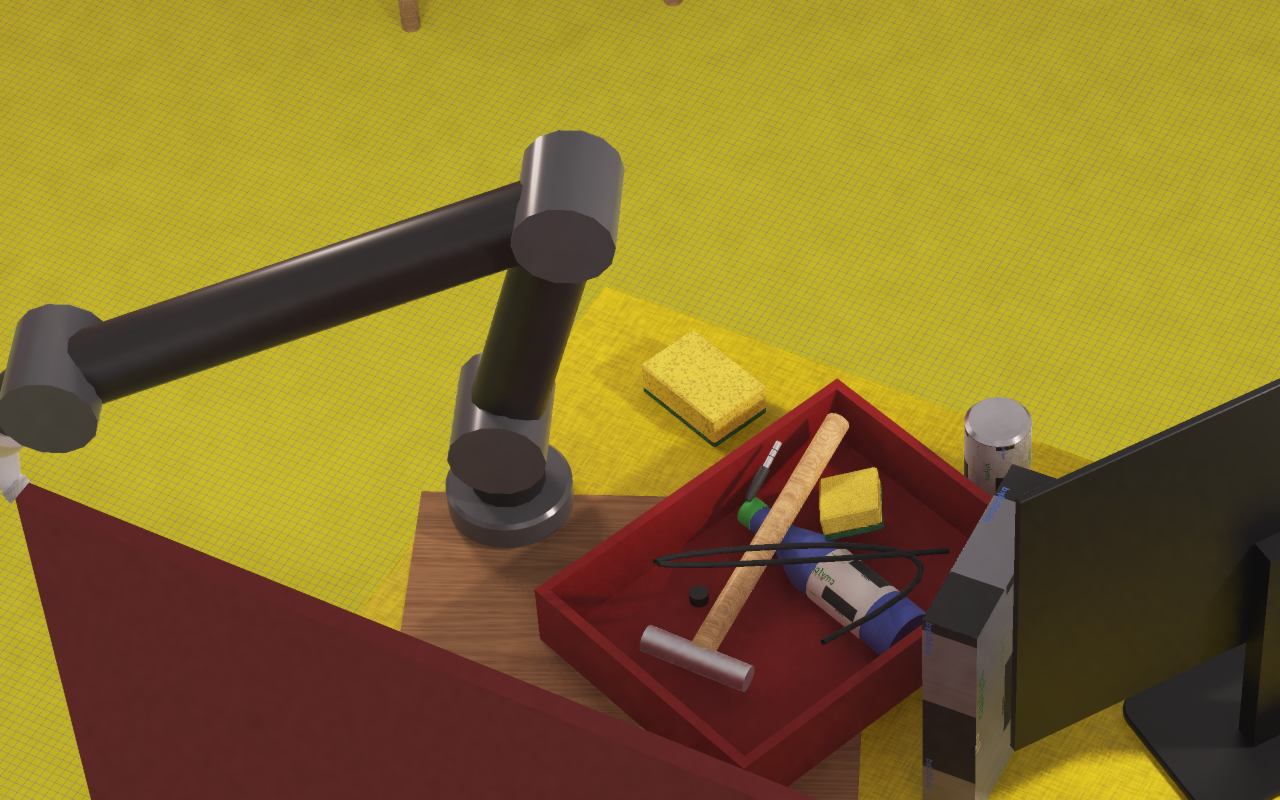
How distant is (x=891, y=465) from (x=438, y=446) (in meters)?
1.335

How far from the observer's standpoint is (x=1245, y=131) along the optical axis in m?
5.627

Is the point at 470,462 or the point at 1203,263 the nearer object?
the point at 470,462

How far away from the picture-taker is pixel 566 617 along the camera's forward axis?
3899 millimetres

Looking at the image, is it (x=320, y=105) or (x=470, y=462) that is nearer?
(x=470, y=462)

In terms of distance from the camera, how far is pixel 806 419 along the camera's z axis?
4.074 meters

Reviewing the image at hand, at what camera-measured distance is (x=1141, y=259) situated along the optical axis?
17.948 ft

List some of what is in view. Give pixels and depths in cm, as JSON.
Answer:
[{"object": "box", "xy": [973, 656], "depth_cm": 362.3}, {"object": "can", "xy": [996, 441], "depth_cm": 396.1}]

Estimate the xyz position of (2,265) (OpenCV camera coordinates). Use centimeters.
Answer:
(-87.4, -18.4, 557.9)

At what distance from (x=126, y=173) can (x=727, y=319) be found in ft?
2.945

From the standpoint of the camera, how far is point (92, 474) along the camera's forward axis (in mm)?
5307

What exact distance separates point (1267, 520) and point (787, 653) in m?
0.538

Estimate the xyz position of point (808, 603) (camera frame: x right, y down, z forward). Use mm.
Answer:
(165, 199, 3988)

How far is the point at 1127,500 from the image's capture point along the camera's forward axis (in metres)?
3.508

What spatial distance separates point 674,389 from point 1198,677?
62.3 cm

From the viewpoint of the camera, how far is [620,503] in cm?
409.3

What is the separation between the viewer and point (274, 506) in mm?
5252
